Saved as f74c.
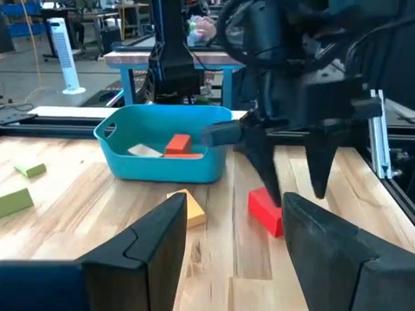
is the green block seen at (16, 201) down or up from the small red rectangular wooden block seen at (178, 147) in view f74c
down
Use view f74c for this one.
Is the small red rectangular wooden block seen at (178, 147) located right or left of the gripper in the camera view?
left
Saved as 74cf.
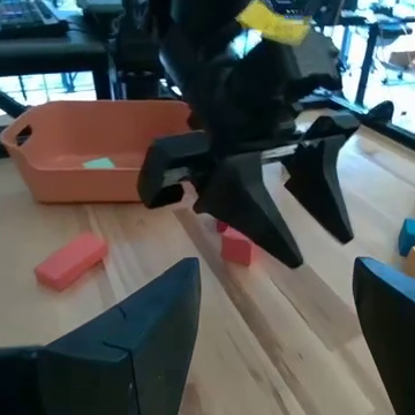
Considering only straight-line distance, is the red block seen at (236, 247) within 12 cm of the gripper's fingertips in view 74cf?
No.
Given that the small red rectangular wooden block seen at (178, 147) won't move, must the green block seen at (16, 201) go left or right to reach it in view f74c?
right
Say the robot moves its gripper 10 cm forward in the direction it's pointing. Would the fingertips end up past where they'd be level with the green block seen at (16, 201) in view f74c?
No.
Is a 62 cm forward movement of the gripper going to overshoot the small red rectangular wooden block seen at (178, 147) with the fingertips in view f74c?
Yes.
